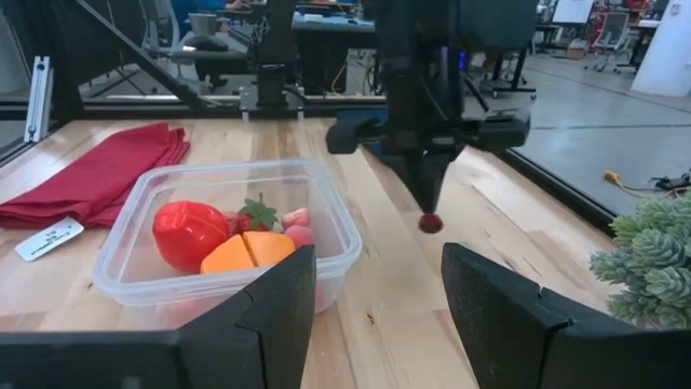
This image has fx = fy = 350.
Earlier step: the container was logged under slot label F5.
Still short of the strawberry at pixel (259, 212) after the jaws advance 9 cm straight ahead?
Yes.

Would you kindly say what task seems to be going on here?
Robot arms seem to be handling pieces of food, likely packing them into or taking them out of a plastic container.

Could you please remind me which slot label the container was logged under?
The container was logged under slot label F5.

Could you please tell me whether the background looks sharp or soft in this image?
Slightly soft and blurry.

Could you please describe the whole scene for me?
A clear plastic container holding red, orange and pink food-like items sits on a light wooden table, with a folded red cloth to its left and a green succulent-like plant to its right. Dark gripper fingers reach in from the bottom edge, and another black robot arm holds a small dark red item above the table. Behind the table is a workspace with desks, chairs and a grey floor.

